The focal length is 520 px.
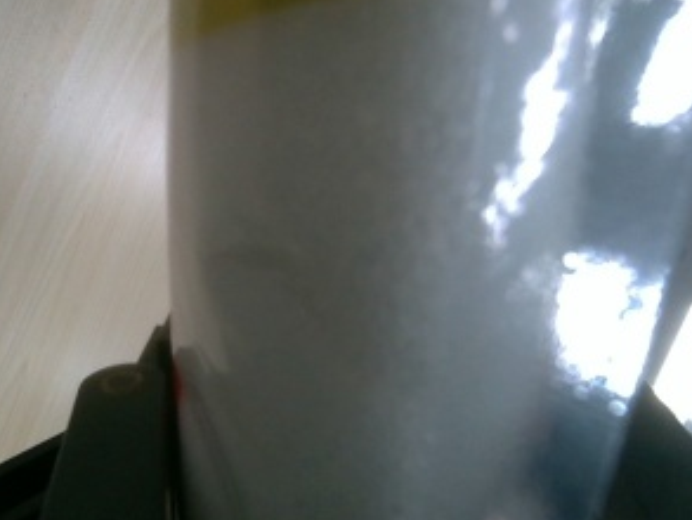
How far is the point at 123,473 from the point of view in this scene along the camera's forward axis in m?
0.055

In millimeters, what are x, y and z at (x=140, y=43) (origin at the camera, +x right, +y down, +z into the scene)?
(-115, -122, 276)

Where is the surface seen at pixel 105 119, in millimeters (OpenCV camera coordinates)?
(-133, -78, 271)

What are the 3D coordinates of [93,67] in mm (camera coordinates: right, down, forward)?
(-130, -99, 250)

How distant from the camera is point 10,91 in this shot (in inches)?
8.07

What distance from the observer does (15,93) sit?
208mm

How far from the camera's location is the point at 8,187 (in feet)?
0.742

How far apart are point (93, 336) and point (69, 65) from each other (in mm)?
171

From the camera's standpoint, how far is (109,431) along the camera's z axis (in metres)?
0.061

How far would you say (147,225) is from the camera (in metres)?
0.331

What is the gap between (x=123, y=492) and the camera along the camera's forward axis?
52mm

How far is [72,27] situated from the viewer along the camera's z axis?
0.741 feet

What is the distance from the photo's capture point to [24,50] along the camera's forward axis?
0.204m
